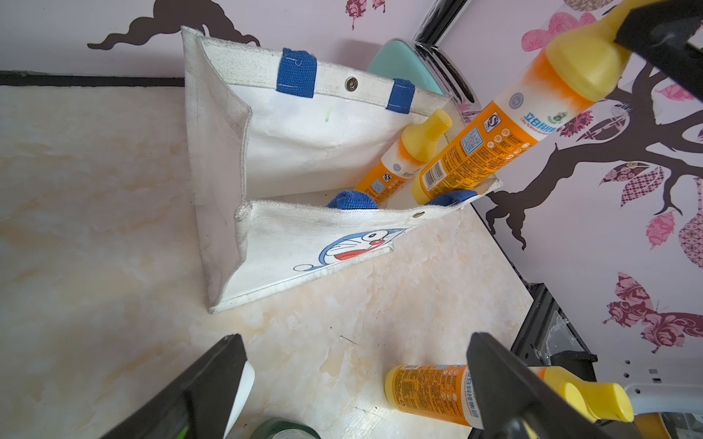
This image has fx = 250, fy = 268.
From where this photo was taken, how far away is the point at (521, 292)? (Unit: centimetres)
It's roughly 64.6 cm from the lens.
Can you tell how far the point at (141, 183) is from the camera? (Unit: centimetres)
Maybe 32.5 cm.
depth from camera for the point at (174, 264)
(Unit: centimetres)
Approximately 30.5 cm.
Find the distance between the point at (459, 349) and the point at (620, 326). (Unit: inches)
Straight line: 19.4 in.
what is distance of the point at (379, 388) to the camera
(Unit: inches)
Roughly 14.3 in from the viewpoint.
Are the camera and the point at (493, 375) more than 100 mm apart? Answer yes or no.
No.
